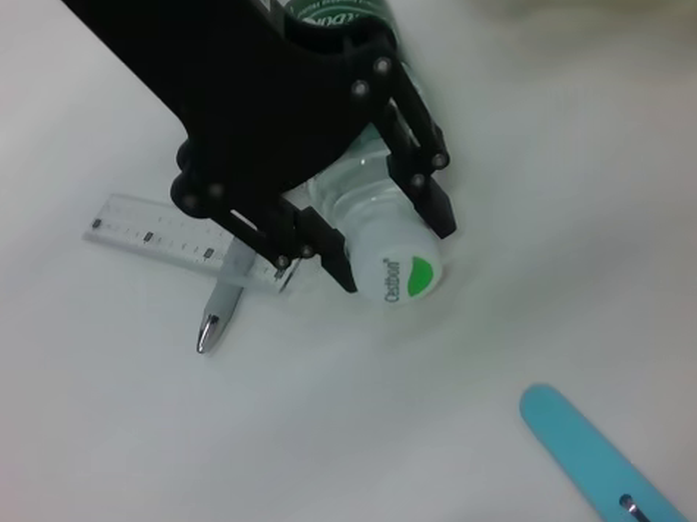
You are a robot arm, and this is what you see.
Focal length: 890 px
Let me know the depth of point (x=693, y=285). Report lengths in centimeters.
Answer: 29.7 centimeters
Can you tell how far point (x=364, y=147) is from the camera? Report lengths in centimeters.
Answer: 33.3 centimeters
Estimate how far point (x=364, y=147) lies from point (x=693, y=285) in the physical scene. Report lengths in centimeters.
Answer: 12.6 centimeters
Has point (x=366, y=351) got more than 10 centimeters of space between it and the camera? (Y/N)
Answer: Y
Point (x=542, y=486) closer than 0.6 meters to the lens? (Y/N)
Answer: Y
